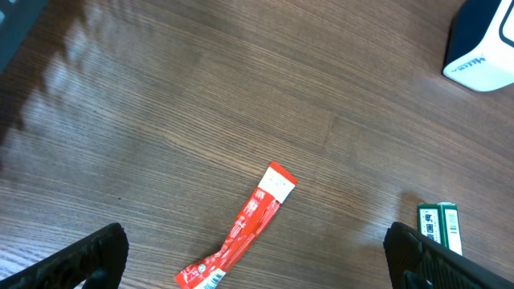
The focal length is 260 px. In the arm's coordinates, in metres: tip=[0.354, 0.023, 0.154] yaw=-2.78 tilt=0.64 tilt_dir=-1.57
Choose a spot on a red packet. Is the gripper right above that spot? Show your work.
Red packet: at (202, 274)
Spot straight below the gripper: (211, 201)
Gap right in the image ≈ -0.006 m
Gap up in the image ≈ -0.065 m
Image right, in the arm's axes = (cos(yaw), sin(yaw)) = (cos(-2.78), sin(-2.78)) = (-0.935, -0.354)
Image up, in the arm's axes = (-sin(yaw), cos(yaw)) = (0.354, -0.935)
Move = gap right × image right + gap up × image up = -0.006 × (-0.935, -0.354) + (-0.065) × (0.354, -0.935) = (-0.017, 0.063) m
Target = tip + move = (0.354, 0.023) + (-0.017, 0.063) = (0.337, 0.086) m
Distance to move = √((-0.017)² + 0.063²) = 0.065 m
Lined up (within 0.02 m)? 0.065 ≥ 0.02, so no
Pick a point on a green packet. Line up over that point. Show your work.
Green packet: at (438, 215)
Spot straight below the gripper: (211, 201)
Gap right in the image ≈ 0.256 m
Gap up in the image ≈ -0.017 m
Image right, in the arm's axes = (cos(yaw), sin(yaw)) = (cos(-2.78), sin(-2.78)) = (-0.935, -0.354)
Image up, in the arm's axes = (-sin(yaw), cos(yaw)) = (0.354, -0.935)
Move = gap right × image right + gap up × image up = 0.256 × (-0.935, -0.354) + (-0.017) × (0.354, -0.935) = (-0.245, -0.075) m
Target = tip + move = (0.354, 0.023) + (-0.245, -0.075) = (0.109, -0.052) m
Distance to move = √((-0.245)² + (-0.075)²) = 0.256 m
Lined up to begin with (within 0.02 m)? 0.256 ≥ 0.02, so no
